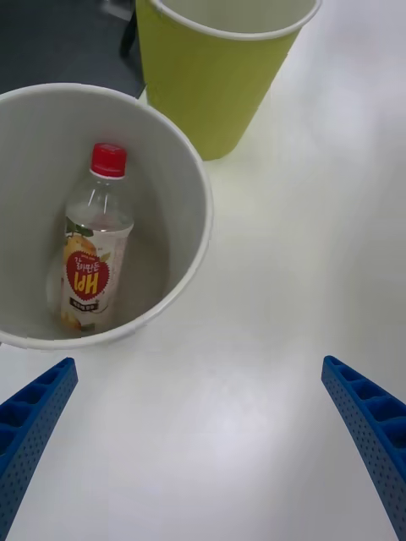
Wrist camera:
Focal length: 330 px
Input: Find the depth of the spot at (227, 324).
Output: About 46.0 centimeters.
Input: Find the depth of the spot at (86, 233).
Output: About 32.0 centimeters.
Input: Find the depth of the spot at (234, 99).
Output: About 40.6 centimeters.
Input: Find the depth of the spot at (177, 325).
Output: About 45.1 centimeters.
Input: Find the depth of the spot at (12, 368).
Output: About 40.8 centimeters.
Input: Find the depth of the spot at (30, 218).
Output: About 35.1 centimeters.
